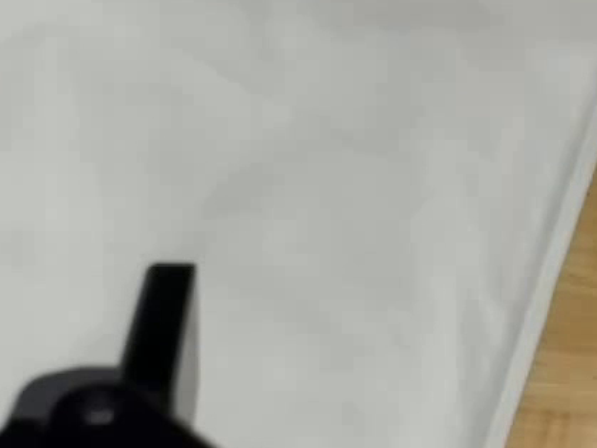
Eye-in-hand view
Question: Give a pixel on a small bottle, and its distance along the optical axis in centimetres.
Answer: no small bottle in view

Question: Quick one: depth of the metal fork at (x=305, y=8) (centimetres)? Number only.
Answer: not in the image

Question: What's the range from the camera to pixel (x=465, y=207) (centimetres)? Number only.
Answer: 41.3

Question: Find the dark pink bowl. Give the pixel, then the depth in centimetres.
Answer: can't see any dark pink bowl

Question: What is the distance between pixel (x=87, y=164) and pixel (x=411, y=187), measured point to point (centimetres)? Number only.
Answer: 12.4

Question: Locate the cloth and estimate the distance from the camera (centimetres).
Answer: (x=26, y=84), 36.7 centimetres

